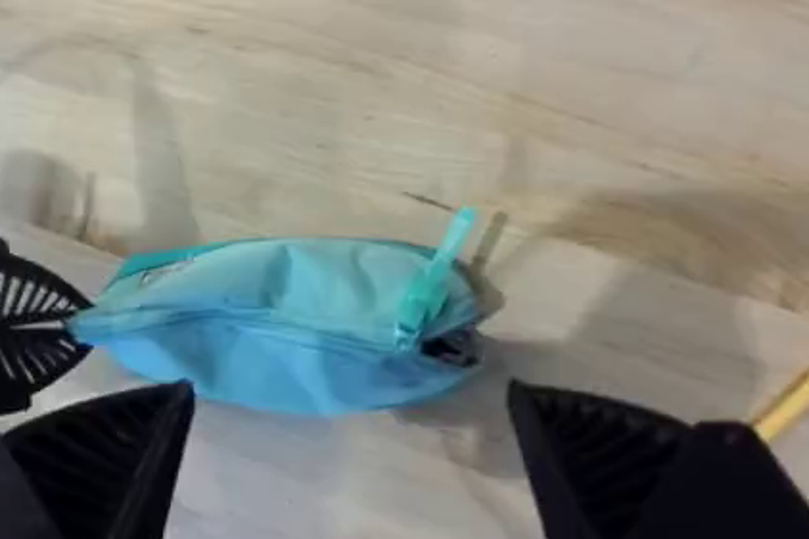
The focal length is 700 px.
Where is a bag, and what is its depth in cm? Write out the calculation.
Position in the image: (307, 327)
Edges: (110, 352), (476, 301)
Size in pixels = √((476 - 110)² + (352 - 301)²) = 370 px
Actual size ≈ 18.8 cm
Distance = focal length × actual size / size in pixels = 700 × 18.8 / 370 = 35.6 cm
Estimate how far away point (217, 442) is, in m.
0.45
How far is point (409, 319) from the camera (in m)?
0.31
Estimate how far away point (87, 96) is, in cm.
44.9
